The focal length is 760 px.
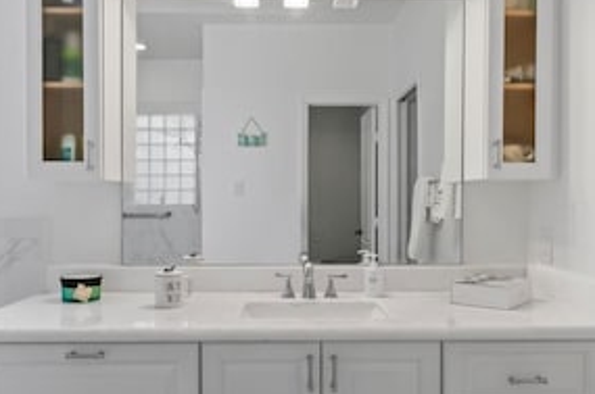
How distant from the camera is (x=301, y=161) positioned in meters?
2.68

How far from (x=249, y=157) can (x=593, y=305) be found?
48.2 inches

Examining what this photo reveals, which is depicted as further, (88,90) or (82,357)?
(88,90)

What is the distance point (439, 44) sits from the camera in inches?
107

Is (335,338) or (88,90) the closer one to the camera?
(335,338)

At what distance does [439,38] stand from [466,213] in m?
0.63

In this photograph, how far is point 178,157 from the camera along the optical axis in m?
2.68

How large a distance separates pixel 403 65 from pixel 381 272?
2.41 ft

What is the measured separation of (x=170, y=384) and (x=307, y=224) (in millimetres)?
905

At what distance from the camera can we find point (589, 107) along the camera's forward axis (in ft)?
7.48

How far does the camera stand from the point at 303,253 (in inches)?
106

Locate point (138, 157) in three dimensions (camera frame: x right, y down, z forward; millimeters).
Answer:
(-560, -137, 2681)

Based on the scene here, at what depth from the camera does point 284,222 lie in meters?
2.68

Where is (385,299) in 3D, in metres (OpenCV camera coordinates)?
(0.30, 0.35, 2.60)

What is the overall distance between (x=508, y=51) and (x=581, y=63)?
0.25m

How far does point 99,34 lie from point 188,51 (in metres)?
0.36

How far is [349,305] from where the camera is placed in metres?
2.44

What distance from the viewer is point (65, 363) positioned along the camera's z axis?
6.41 ft

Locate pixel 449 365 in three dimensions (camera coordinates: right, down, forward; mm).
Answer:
(404, 450, 1993)

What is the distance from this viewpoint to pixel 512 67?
2514mm

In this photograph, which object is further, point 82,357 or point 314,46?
point 314,46
